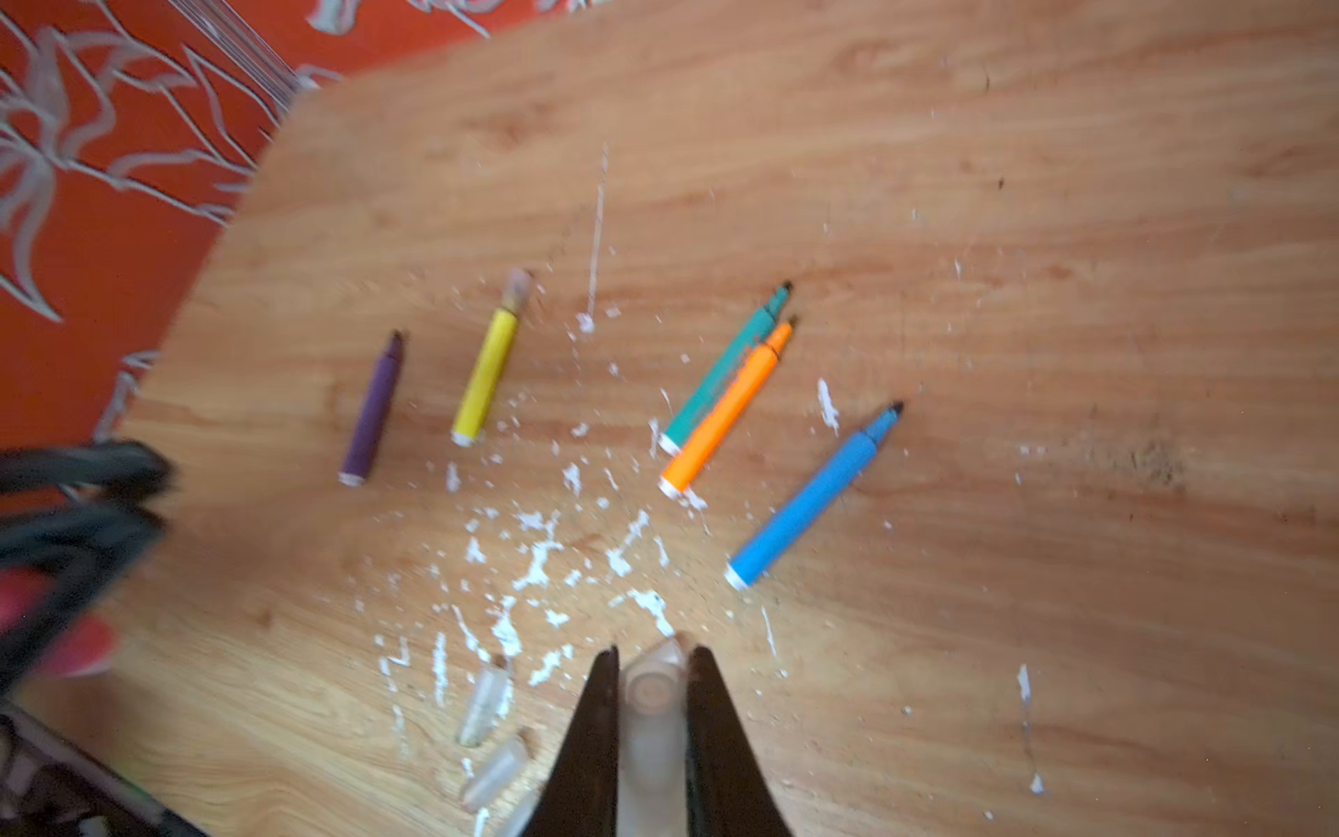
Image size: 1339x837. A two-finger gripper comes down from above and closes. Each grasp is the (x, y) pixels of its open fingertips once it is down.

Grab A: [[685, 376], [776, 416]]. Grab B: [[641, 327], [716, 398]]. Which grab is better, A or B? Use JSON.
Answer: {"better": "A", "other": "finger_hits_object"}

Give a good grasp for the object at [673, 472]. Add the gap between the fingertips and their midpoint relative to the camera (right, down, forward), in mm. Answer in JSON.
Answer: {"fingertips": [[702, 367], [769, 411]], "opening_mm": 50, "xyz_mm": [48, -10, 281]}

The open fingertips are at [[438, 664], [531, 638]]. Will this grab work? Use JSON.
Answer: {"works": false, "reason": "misses"}

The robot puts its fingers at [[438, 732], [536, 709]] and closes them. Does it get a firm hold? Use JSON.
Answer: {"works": true}

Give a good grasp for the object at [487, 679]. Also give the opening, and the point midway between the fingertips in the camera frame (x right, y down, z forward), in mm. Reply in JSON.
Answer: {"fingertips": [[460, 701], [513, 714]], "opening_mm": 36, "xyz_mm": [-94, 159, 263]}

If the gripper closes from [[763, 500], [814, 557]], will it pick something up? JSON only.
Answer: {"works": true}

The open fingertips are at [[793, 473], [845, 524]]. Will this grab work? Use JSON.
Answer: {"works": true}

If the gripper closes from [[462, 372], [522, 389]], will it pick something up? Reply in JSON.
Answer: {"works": true}

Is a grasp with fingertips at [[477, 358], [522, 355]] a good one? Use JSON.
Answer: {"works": true}

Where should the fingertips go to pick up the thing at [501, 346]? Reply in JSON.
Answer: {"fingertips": [[474, 357], [517, 380]]}

